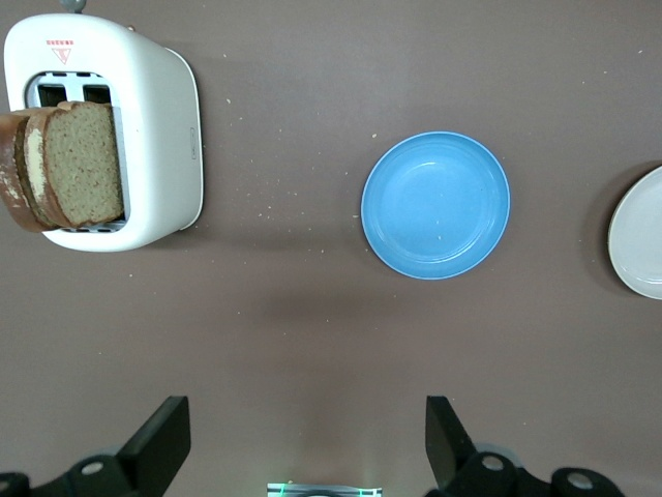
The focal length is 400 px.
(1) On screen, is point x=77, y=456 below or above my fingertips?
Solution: Below
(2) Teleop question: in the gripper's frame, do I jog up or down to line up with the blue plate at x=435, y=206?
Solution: up
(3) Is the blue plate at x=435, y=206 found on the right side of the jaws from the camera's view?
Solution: Yep
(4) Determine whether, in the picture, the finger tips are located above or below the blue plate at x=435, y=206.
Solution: Below
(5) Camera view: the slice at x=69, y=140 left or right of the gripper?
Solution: left
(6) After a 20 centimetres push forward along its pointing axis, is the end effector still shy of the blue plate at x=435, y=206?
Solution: Yep
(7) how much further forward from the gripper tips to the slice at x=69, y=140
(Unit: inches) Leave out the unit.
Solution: 7
